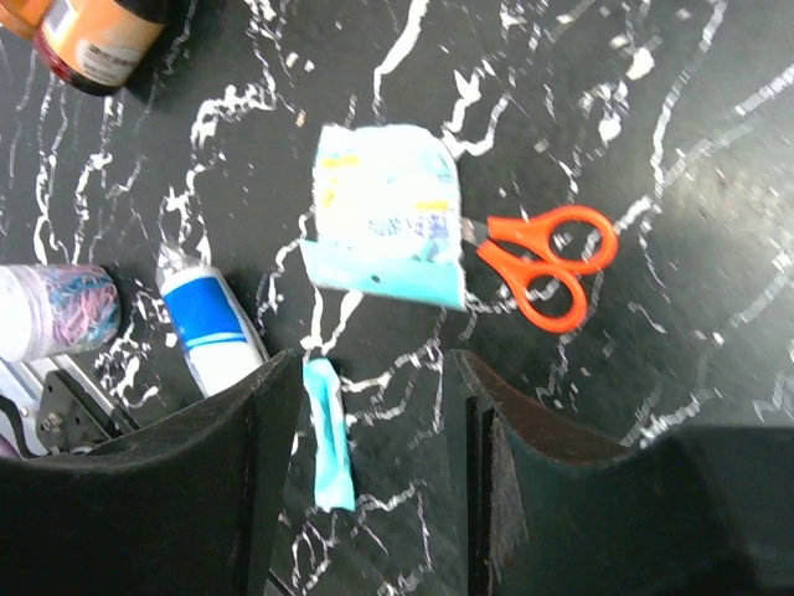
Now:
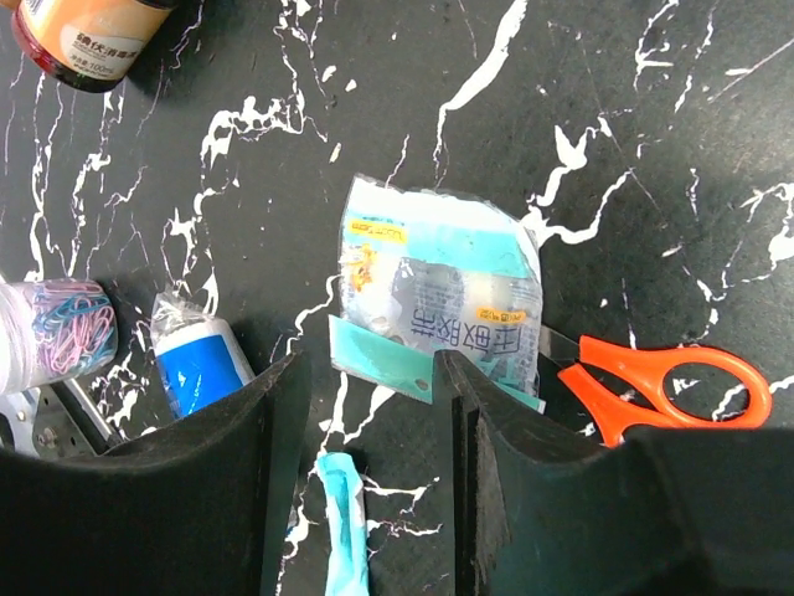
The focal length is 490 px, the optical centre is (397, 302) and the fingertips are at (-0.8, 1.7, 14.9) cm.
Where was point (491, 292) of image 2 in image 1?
[424, 190]
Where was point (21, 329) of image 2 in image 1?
[39, 298]
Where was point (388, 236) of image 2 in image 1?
[344, 165]
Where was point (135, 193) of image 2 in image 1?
[135, 182]
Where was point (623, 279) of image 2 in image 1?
[512, 172]
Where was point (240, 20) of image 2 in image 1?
[219, 28]
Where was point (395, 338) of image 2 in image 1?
[357, 246]
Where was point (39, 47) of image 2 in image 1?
[57, 59]
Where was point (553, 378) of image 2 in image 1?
[473, 254]
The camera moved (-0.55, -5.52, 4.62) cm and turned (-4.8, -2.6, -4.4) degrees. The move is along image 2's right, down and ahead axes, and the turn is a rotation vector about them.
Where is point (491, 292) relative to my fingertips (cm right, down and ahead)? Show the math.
Same point in image 1: (424, 190)
Lens distortion: small
Without the rotation = (424, 190) rotated by (4.8, 2.6, 4.4) degrees = (458, 149)
Shift in y = 149 - 292 = -143 px
Pixels from centre = 149 - 302 = -153 px
Depth = (focal length × move down - pixels from centre × move ahead) / shift = (490 × (-5.52) - (-153) × 4.62) / (-143) = (-2704.8 - (-706.86)) / (-143) = -1997.94 / (-143) = 14.0 cm
Right of the camera = (x - centre x) × depth / focal length = (491 - 397) × 14.0 / 490 = 2.7 cm
Down from the camera = (y - centre y) × depth / focal length = (292 - 302) × 14.0 / 490 = -0.3 cm
From the fingertips = (right, down, depth) - fingertips = (2.7, -0.3, 14.0) - (-0.8, 1.7, 14.9) = (3.5, -2.0, -0.9) cm
If I closed now, would that point be between the fingertips? no
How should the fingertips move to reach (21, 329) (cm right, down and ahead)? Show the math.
Same point in image 1: (39, 298)
Lens distortion: small
Without the rotation = (39, 298) rotated by (4.8, 2.6, 4.4) degrees = (73, 232)
Shift in y = 232 - 329 = -97 px
Pixels from centre = 232 - 302 = -70 px
Depth = (focal length × move down - pixels from centre × move ahead) / shift = (490 × (-5.52) - (-70) × 4.62) / (-97) = (-2704.8 - (-323.4)) / (-97) = -2381.4 / (-97) = 24.6 cm
Right of the camera ≈ -19.2 cm
Down from the camera ≈ 1.4 cm
From the fingertips = (right, down, depth) - fingertips = (-19.2, 1.4, 24.6) - (-0.8, 1.7, 14.9) = (-18.4, -0.3, 9.7) cm
If I closed now, would that point be between the fingertips? no
